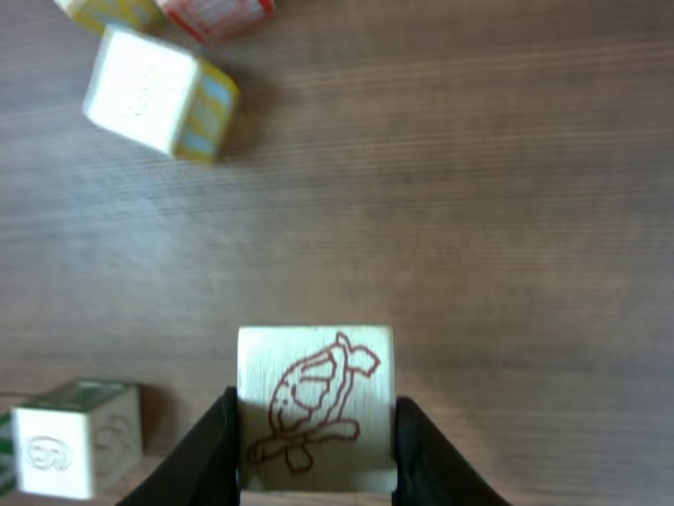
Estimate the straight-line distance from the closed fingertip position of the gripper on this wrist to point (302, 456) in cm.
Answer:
0.9

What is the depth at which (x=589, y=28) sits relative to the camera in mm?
141

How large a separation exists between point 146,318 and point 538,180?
0.484 ft

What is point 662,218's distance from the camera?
0.462 ft

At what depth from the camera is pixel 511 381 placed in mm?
151

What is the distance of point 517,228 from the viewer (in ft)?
0.485

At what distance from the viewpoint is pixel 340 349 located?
9.1 centimetres

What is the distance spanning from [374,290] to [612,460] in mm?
93

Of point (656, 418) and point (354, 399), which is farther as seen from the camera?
point (656, 418)

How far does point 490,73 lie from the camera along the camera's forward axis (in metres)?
0.146

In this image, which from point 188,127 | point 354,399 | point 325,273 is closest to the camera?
point 354,399

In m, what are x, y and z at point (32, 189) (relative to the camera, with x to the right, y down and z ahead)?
(-0.123, -0.026, 0.178)

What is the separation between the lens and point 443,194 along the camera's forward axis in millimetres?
151

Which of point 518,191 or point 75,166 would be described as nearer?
point 518,191

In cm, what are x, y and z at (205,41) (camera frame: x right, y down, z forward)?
(-4.6, -7.5, 15.8)

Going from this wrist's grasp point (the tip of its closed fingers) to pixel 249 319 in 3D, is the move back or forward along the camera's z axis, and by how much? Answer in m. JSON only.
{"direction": "forward", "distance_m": 0.071}

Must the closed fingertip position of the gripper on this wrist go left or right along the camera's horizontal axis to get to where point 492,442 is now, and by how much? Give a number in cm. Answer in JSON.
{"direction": "right", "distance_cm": 5.6}

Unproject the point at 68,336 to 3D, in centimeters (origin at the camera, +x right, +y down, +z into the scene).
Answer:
(-10.9, 3.4, 17.9)

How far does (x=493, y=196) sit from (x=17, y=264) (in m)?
0.187

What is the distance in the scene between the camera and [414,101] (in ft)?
0.494

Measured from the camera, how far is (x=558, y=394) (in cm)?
14.9

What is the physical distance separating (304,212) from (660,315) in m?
0.117

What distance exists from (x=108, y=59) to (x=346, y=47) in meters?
0.076

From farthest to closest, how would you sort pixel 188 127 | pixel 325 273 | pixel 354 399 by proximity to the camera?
pixel 325 273 > pixel 188 127 > pixel 354 399

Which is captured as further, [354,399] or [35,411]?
[35,411]

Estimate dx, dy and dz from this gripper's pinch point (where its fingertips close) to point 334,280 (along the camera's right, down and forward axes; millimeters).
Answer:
(3, -25, 64)
